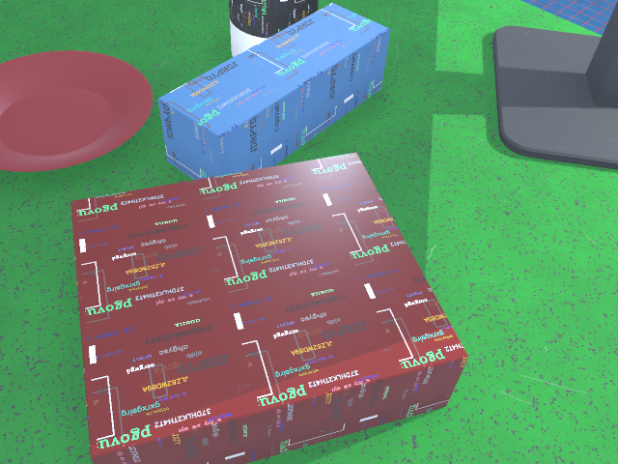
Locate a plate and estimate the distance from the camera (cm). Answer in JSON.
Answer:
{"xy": [68, 108], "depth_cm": 55.8}

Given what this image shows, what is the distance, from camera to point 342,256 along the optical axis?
38.2cm

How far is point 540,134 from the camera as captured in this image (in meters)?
0.557

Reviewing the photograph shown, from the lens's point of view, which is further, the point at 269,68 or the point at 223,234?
the point at 269,68

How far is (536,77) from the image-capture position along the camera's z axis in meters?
0.619

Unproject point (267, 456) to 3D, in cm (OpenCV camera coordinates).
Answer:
(-2.4, 13.0, 35.5)

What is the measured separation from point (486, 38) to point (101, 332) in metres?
0.541

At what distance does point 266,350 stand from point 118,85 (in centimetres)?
34.9

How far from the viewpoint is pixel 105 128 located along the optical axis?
0.543 m

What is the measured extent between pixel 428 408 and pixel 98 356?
196 millimetres

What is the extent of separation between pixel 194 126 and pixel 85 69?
0.195 m

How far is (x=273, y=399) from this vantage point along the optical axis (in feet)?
1.035

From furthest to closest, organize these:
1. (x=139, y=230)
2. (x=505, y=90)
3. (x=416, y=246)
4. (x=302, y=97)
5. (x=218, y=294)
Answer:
(x=505, y=90), (x=302, y=97), (x=416, y=246), (x=139, y=230), (x=218, y=294)

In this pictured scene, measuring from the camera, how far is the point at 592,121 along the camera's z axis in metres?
0.574

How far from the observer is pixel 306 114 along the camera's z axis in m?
0.523

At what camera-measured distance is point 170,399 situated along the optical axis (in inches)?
12.31

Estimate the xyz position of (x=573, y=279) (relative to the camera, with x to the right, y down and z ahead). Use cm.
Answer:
(19.7, 3.6, 45.7)

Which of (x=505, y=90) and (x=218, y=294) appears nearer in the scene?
(x=218, y=294)
